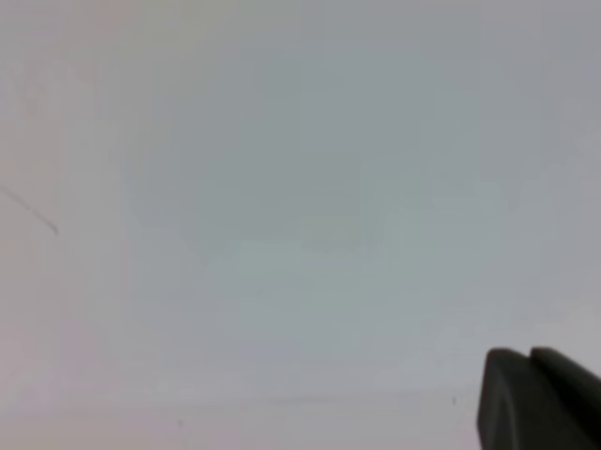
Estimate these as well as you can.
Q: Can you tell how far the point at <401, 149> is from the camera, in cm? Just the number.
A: 56.5
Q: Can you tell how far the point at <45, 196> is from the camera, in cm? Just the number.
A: 54.2
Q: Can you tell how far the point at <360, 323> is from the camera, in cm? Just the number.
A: 64.3
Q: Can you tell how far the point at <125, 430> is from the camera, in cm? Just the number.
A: 61.2
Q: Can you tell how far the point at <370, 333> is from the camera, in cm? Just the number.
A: 65.2
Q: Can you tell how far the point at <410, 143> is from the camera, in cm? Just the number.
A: 56.5
